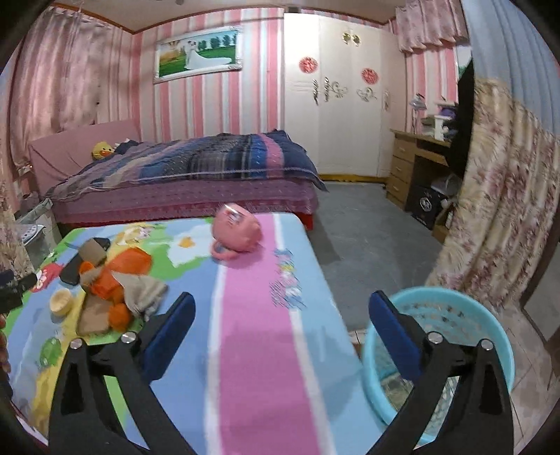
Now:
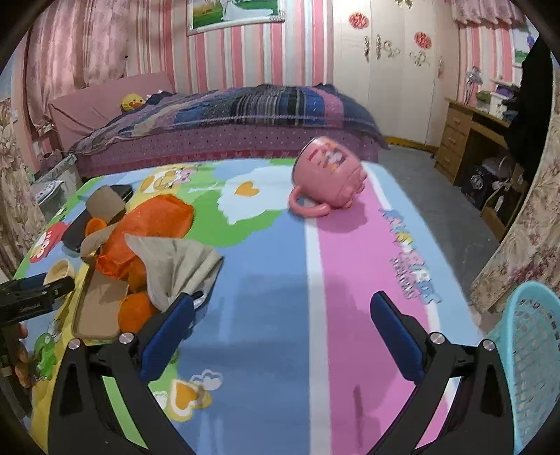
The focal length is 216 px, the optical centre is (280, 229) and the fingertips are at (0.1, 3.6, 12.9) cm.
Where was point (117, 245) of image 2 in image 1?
[106, 278]
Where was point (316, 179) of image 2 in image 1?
[225, 234]
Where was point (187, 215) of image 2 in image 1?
[148, 261]
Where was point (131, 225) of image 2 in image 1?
[113, 266]
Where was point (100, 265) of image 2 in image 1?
[95, 290]
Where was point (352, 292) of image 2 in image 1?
[238, 303]
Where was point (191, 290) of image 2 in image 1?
[148, 302]
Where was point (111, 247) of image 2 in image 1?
[102, 279]
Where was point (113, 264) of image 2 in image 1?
[103, 289]
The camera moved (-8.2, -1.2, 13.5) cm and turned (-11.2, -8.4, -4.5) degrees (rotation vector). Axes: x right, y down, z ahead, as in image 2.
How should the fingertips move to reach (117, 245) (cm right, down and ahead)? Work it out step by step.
In image 1: (106, 278)
Lens distortion: too large to triangulate
Depth by eye ≈ 16.6 cm
Right of the camera ≈ -15.9 cm
Down from the camera ≈ 1.6 cm
Offset = (right, down, depth) − fingertips = (-15.9, 1.6, 16.6) − (0.1, 3.6, 12.9) = (-16.0, -2.0, 3.7) cm
Between the fingers? no
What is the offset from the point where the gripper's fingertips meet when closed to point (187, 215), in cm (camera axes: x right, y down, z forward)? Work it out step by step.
In image 1: (148, 261)
Lens distortion: too large to triangulate
Depth by eye ≈ 24.7 cm
Right of the camera ≈ -11.4 cm
Down from the camera ≈ -1.7 cm
Offset = (right, down, depth) − fingertips = (-11.4, -1.7, 24.7) − (0.1, 3.6, 12.9) = (-11.5, -5.3, 11.8) cm
Between the fingers? no
